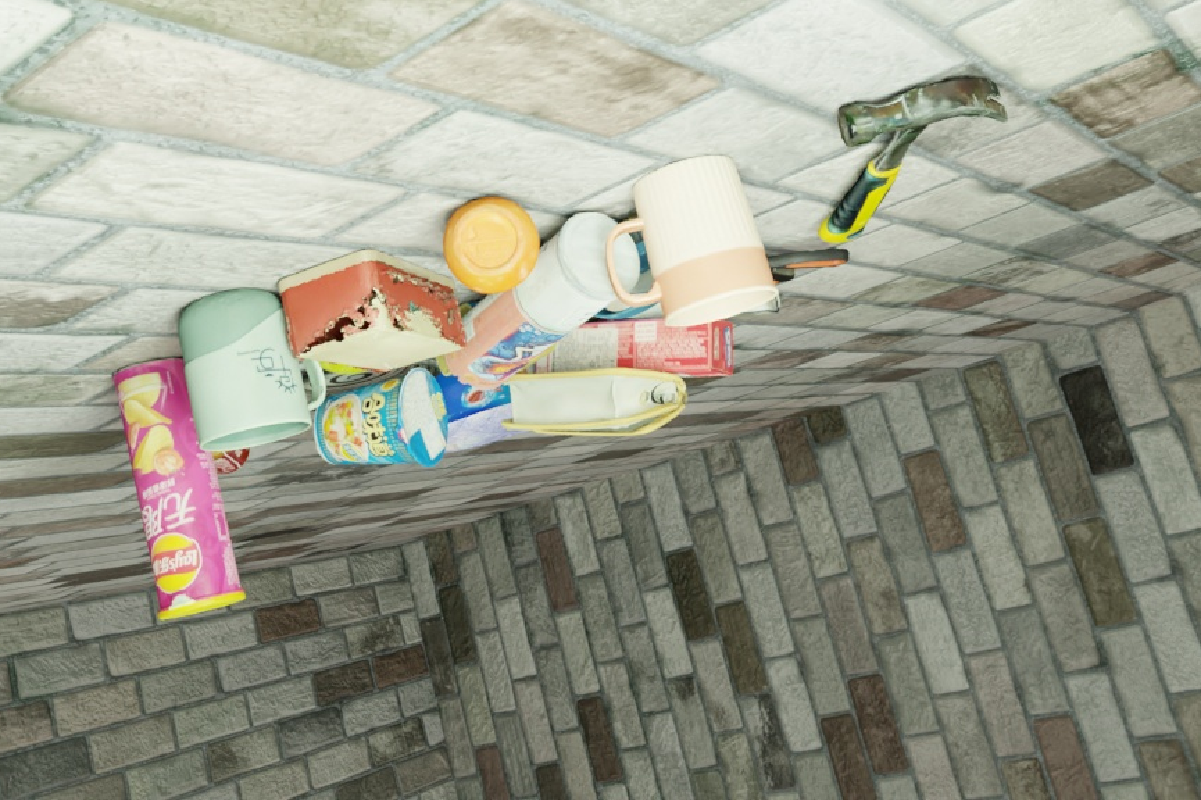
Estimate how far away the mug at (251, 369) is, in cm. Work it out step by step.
Edges: (237, 289), (268, 444)
Physical size ≈ 11.9 cm
Size in the image = sqrt((268 - 237)^2 + (444 - 289)^2) = 158 px
Focal length ≈ 1270 px
Distance from the camera = focal length * physical size / size in the image = 1270 * 11.9 / 158 = 95.7 cm
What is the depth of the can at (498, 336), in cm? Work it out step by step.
Edges: (509, 291), (446, 374)
Physical size ≈ 9.8 cm
Size in the image = sqrt((509 - 446)^2 + (374 - 291)^2) = 104 px
Distance from the camera = focal length * physical size / size in the image = 1270 * 9.8 / 104 = 119.7 cm
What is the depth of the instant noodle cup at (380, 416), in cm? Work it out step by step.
Edges: (313, 419), (447, 419)
Physical size ≈ 13.3 cm
Size in the image = 447 - 313 = 134 px
Distance from the camera = focal length * physical size / size in the image = 1270 * 13.3 / 134 = 126.1 cm
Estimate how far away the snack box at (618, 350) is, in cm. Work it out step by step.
Edges: (531, 364), (733, 372)
Physical size ≈ 20.6 cm
Size in the image = sqrt((733 - 531)^2 + (372 - 364)^2) = 202 px
Distance from the camera = focal length * physical size / size in the image = 1270 * 20.6 / 202 = 129.5 cm
